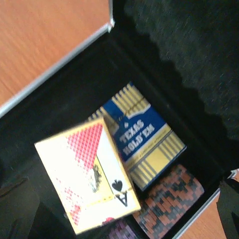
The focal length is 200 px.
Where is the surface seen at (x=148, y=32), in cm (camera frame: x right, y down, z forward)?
(2.5, -7.5, 16.5)

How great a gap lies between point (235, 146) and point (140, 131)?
0.298 ft

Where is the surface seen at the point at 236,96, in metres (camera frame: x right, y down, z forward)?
(0.082, -0.016, 0.133)

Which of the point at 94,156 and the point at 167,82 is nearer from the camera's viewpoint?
the point at 94,156

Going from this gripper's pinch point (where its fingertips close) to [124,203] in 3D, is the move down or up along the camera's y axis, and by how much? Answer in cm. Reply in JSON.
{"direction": "down", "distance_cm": 4.1}

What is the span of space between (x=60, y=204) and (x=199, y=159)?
154 mm

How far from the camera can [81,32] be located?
22.0cm

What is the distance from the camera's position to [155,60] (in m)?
0.180

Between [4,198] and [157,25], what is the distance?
5.77 inches

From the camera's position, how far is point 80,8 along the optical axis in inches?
8.73

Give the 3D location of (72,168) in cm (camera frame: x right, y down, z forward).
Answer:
(-4.0, 4.2, 16.8)

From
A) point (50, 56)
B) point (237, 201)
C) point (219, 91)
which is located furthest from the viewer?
point (50, 56)

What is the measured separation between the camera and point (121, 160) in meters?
0.170

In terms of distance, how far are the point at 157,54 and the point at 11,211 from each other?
15.6 centimetres

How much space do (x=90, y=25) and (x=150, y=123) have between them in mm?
130

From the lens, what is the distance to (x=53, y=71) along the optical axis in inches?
7.23

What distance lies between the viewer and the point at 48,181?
199 mm

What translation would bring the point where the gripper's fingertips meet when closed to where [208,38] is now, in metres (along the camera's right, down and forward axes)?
(0.051, -0.083, 0.021)

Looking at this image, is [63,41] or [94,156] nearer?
[94,156]

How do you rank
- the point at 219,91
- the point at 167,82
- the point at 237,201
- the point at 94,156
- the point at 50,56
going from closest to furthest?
the point at 237,201, the point at 219,91, the point at 94,156, the point at 167,82, the point at 50,56

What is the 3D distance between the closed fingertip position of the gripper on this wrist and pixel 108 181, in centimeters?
7.7

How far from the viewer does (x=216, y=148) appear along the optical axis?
7.76 inches

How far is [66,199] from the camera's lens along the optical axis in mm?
171

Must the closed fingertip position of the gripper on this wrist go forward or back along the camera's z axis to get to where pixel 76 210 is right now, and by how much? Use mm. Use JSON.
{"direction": "forward", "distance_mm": 77}

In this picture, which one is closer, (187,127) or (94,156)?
(94,156)

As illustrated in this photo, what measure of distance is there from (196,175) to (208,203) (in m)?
0.030

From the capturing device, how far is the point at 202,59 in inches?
5.29
